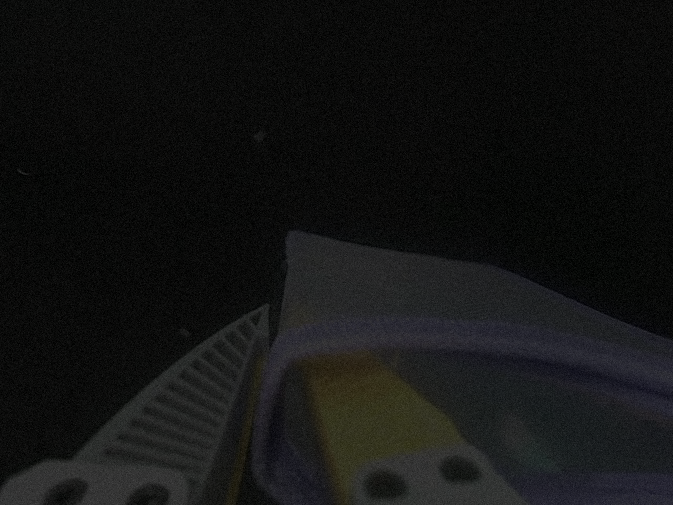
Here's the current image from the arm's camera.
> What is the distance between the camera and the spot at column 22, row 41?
0.29 m
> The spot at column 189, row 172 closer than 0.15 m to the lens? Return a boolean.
false
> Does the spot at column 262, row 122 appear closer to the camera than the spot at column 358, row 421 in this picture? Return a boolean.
false
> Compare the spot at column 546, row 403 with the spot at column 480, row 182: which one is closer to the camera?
the spot at column 546, row 403
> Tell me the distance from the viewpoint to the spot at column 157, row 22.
0.30 m
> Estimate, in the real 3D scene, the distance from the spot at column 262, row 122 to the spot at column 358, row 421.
0.24 m
